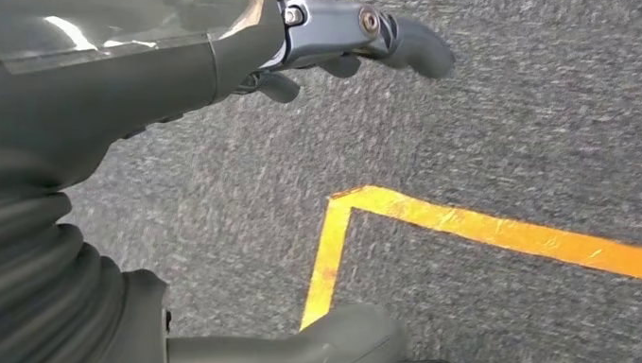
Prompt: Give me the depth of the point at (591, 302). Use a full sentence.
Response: The point at (591, 302) sits 0.55 m from the camera.

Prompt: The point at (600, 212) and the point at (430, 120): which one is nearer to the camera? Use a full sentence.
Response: The point at (600, 212) and the point at (430, 120) differ in depth, and the closer of them is the point at (600, 212).

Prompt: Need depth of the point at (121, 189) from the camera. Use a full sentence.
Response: Relative to the camera, the point at (121, 189) sits at a depth of 0.89 m.

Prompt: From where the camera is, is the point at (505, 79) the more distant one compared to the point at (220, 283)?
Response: Nope

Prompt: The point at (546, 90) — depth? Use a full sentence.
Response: Looking through the camera, the point at (546, 90) is about 0.61 m away.

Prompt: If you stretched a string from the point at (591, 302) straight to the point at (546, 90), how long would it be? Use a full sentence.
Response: The distance from the point at (591, 302) to the point at (546, 90) is 0.32 m.

